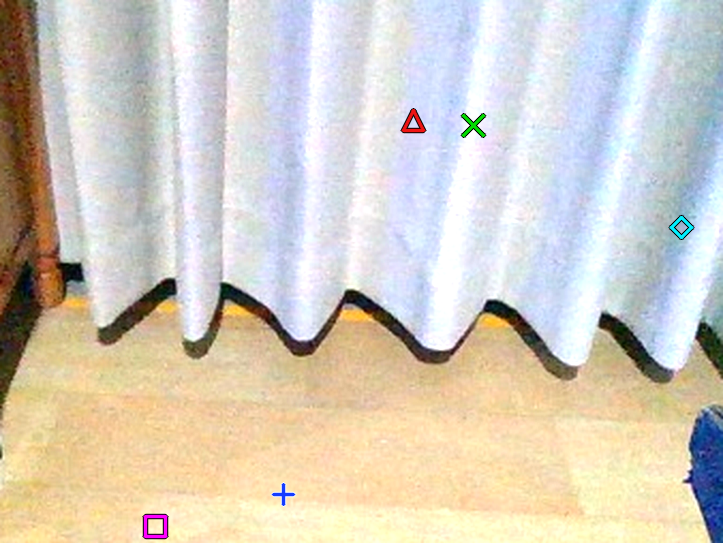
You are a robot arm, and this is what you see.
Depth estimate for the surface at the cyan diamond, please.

876 mm.

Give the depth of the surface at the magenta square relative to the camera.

753 mm.

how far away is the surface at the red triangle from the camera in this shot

855 mm.

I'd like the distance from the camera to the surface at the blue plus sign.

798 mm.

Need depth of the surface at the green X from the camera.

813 mm.

